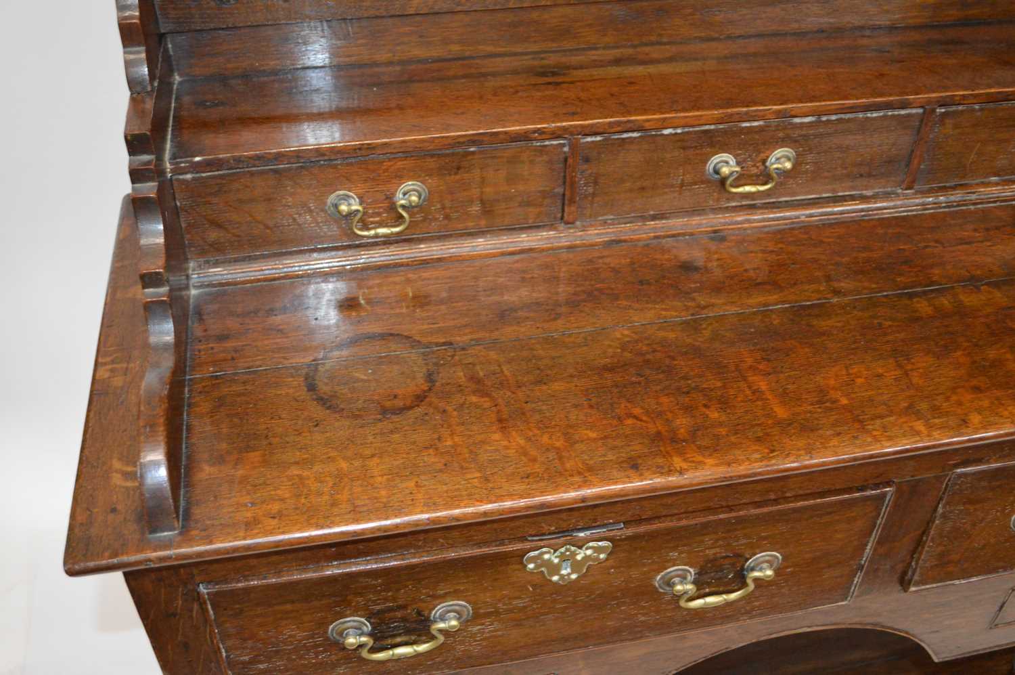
<question>What's your best estimate of how long the brass drop handle at pixel <365, 642> is? (Unit: meters)</question>
<answer>0.11</answer>
<question>please estimate depth for the brass escutcheon at pixel <566, 560>
(Unit: meters)</question>
<answer>1.21</answer>
<question>The large drawer at pixel <544, 601> and the scalloped side edge at pixel <162, 366>: distance? (Unit: meters)</question>
<answer>0.35</answer>
<question>what length is the large drawer at pixel <544, 601>
(Unit: meters)</question>
<answer>0.52</answer>
<question>How far is the brass escutcheon at pixel <566, 560> located from the brass drop handle at pixel <365, 642>? (Unit: meters)</question>
<answer>0.17</answer>
